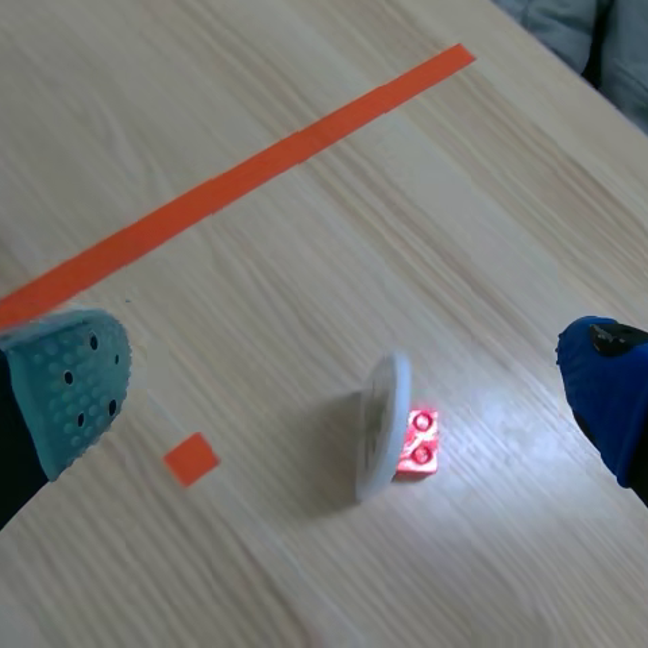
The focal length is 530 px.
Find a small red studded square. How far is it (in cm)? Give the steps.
Location: (419, 458)
Opposite edges: (417, 409), (417, 474)
Size in the image = 474 − 409 = 65 px
True size ≈ 3.2 cm
Distance = focal length × true size ÷ size in the image = 530 × 3.2 ÷ 65 = 26.1 cm
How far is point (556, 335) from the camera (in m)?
0.328
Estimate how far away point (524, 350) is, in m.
0.319
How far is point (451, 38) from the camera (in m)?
0.417
